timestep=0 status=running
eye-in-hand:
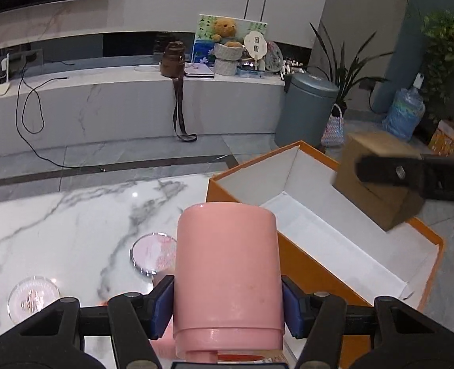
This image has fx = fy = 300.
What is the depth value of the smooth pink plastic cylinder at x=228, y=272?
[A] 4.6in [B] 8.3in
A
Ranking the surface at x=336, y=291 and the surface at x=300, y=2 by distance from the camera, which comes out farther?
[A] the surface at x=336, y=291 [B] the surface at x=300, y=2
B
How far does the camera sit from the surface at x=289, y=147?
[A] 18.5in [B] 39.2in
A
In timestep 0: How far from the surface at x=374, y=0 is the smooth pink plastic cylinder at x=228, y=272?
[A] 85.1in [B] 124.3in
A
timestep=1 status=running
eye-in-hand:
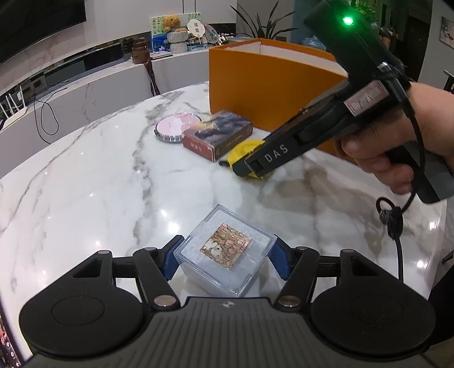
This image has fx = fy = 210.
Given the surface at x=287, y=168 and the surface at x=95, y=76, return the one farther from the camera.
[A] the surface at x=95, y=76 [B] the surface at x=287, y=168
A
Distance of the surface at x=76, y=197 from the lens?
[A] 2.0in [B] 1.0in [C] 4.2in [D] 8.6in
D
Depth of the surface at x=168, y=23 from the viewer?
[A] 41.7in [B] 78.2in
A
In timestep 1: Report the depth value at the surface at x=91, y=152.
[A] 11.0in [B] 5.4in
A
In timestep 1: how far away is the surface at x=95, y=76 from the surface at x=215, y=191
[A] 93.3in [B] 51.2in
B
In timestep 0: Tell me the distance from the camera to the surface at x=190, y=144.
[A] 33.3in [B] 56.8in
B
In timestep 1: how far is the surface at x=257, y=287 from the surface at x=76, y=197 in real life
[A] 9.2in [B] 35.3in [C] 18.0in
A
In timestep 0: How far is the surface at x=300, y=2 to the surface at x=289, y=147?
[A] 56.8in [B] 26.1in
A
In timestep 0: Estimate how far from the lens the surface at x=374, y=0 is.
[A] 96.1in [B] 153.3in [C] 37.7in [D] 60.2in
D
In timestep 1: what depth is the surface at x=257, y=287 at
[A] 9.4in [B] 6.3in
B
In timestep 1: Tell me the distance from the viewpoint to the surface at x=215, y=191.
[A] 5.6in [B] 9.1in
B
